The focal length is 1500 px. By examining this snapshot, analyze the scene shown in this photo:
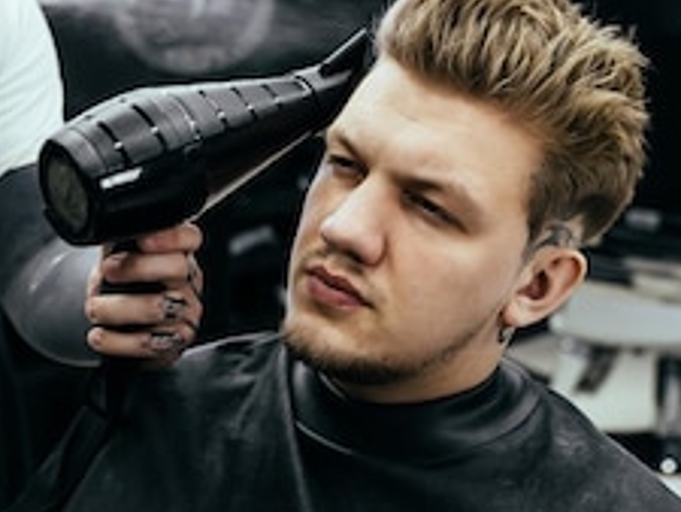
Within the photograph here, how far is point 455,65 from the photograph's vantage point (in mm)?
1169

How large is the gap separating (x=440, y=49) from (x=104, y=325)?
0.34 meters

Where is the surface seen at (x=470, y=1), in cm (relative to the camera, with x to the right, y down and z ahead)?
(10, -20, 120)

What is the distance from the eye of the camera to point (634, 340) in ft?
14.7

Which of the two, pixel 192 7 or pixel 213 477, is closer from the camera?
pixel 213 477

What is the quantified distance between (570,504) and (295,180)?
257 centimetres

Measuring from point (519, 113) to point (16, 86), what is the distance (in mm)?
402

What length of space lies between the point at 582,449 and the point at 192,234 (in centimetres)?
39

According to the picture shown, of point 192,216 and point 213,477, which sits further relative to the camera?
point 213,477

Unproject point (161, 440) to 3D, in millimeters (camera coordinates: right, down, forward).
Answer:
(-151, 156, 1267)

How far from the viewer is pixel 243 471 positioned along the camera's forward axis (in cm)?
127

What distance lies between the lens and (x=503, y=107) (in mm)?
1172

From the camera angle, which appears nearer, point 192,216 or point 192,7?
point 192,216

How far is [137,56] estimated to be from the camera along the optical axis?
5.03 m

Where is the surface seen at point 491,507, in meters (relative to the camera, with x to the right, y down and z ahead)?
(0.12, 0.20, 1.21)

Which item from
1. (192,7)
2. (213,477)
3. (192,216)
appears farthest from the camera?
(192,7)

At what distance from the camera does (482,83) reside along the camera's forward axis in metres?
1.17

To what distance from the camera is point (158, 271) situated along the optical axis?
1.04 m

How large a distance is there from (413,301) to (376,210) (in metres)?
0.08

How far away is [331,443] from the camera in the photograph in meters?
1.29

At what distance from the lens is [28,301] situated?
3.73 feet

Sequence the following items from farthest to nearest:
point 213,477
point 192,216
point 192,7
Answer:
point 192,7
point 213,477
point 192,216

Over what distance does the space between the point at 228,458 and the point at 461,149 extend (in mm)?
337
